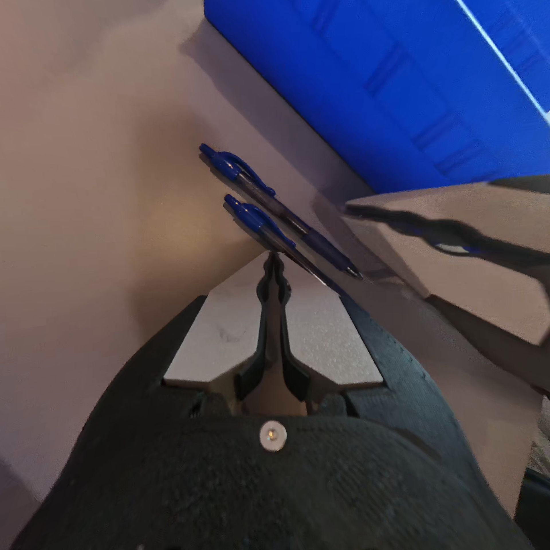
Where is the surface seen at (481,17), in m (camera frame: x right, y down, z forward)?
(0.196, -0.245, 0.219)

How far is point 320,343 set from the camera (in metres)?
0.076

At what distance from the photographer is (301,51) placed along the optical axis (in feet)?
0.510

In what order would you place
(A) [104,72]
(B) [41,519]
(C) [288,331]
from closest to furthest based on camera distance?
1. (B) [41,519]
2. (C) [288,331]
3. (A) [104,72]

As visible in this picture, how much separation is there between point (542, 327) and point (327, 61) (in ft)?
0.607

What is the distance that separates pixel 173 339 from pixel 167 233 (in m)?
0.080

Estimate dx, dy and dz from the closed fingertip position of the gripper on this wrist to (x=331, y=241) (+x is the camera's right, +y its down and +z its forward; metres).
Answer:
(0.044, -0.012, 0.025)

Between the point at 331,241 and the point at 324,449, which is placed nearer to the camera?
the point at 324,449

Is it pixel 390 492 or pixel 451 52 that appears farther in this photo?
pixel 451 52

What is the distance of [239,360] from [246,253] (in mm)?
90

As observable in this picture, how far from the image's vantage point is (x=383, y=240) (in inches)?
4.79

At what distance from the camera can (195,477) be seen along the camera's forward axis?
0.044 m

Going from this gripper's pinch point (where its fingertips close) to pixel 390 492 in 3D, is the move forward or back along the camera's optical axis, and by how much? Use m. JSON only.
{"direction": "back", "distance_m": 0.110}

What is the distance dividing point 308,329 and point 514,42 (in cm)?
35.2

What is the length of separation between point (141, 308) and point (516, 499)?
0.325 metres

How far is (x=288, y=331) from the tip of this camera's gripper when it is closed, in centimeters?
8.0

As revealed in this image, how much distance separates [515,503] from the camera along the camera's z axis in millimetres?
189

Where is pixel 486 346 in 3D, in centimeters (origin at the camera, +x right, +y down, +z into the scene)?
(9.1, 3.1, 9.9)

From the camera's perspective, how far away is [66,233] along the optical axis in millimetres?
117

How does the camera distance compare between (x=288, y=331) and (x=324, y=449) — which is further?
(x=288, y=331)

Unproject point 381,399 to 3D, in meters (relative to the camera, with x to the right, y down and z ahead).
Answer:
(0.028, 0.033, 0.060)

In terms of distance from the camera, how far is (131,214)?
130 mm

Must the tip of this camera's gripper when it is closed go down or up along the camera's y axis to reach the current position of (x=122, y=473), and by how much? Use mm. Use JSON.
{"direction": "down", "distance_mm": 53}

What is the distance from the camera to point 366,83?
0.146 meters

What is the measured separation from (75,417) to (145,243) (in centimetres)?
8.8

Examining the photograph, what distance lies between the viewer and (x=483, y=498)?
4.5cm

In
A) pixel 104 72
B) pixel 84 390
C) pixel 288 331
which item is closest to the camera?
pixel 288 331
